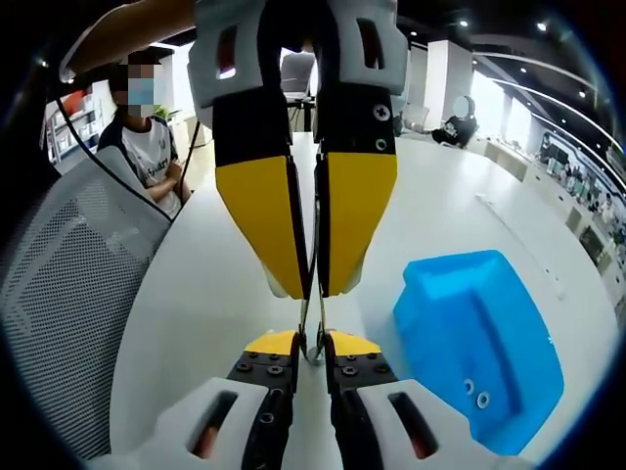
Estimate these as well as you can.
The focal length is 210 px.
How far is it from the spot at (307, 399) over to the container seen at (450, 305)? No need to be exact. ~0.15 m
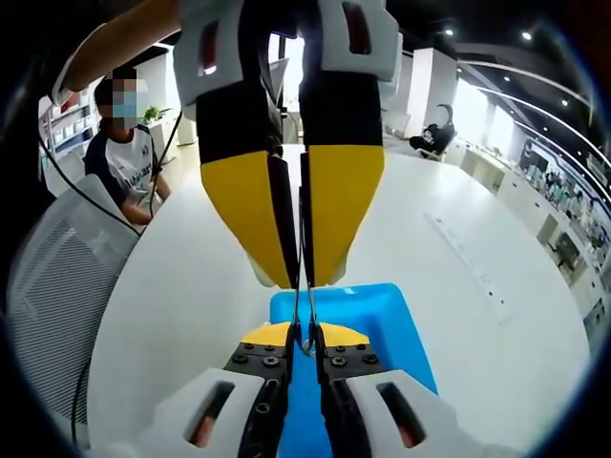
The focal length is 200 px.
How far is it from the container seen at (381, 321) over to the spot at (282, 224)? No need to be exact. ~0.18 m
